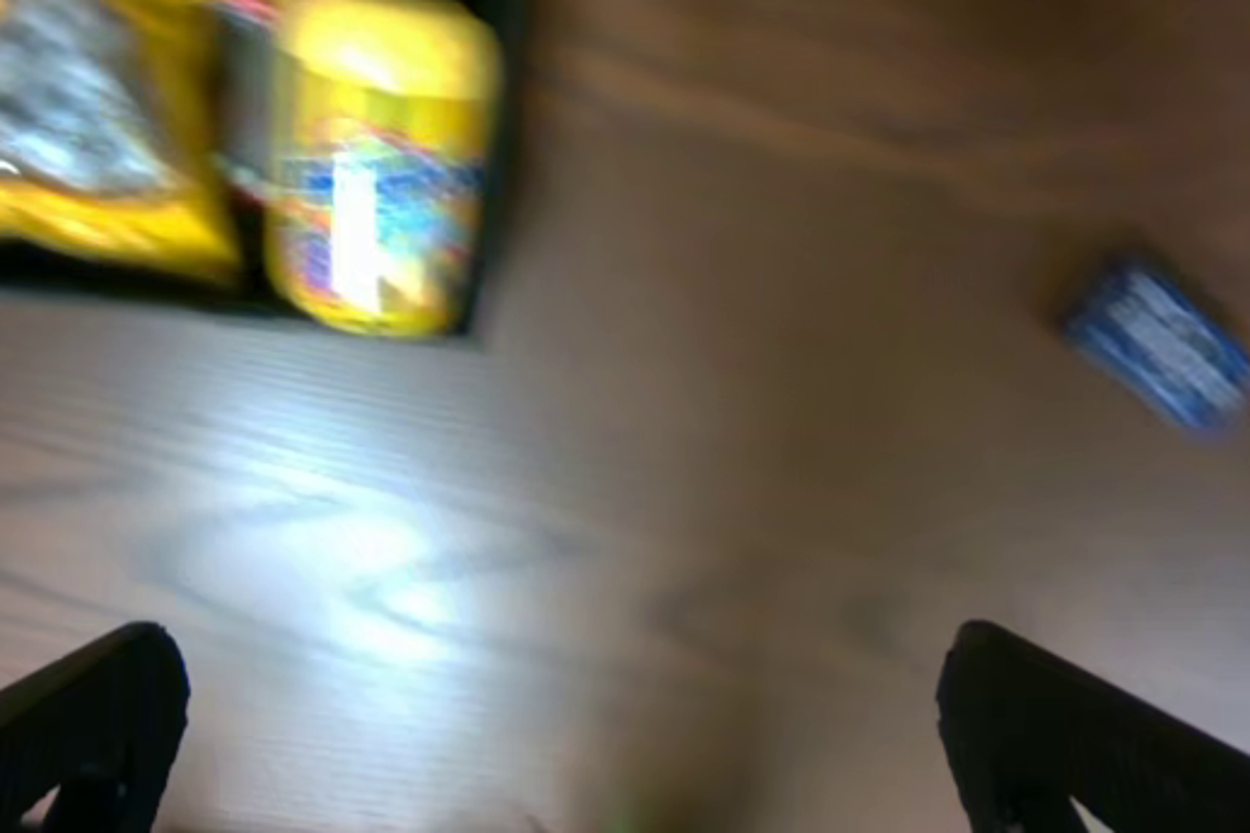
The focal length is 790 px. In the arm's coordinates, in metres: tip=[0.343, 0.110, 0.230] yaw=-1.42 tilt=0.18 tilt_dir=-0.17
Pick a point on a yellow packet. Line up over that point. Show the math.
Yellow packet: pixel (13, 129)
Going straight down, the gripper lands at: (524, 331)
Offset right in the picture ≈ -0.152 m
Offset up in the picture ≈ 0.074 m
Picture right, in the arm's axes = (cos(yaw), sin(yaw)) = (cos(-1.42), sin(-1.42)) = (0.150, -0.989)
Picture up, in the arm's axes = (-sin(yaw), cos(yaw)) = (0.989, 0.150)
Move = offset right × picture right + offset up × picture up = -0.152 × (0.150, -0.989) + 0.074 × (0.989, 0.150) = (0.050, 0.161) m
Target = tip + move = (0.343, 0.110) + (0.050, 0.161) = (0.393, 0.271) m
Distance to move = √(0.050² + 0.161²) = 0.169 m
Lined up before the move (within 0.02 m)? 0.169 ≥ 0.02, so no
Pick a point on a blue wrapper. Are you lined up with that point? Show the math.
Blue wrapper: pixel (1137, 327)
Going straight down, the gripper lands at: (524, 331)
Offset right in the picture ≈ 0.250 m
Offset up in the picture ≈ 0.006 m
Picture right, in the arm's axes = (cos(yaw), sin(yaw)) = (cos(-1.42), sin(-1.42)) = (0.150, -0.989)
Picture up, in the arm's axes = (-sin(yaw), cos(yaw)) = (0.989, 0.150)
Move = offset right × picture right + offset up × picture up = 0.250 × (0.150, -0.989) + 0.006 × (0.989, 0.150) = (0.043, -0.246) m
Target = tip + move = (0.343, 0.110) + (0.043, -0.246) = (0.386, -0.136) m
Distance to move = √(0.043² + (-0.246)²) = 0.250 m
Lined up (within 0.02 m)? 0.250 ≥ 0.02, so no
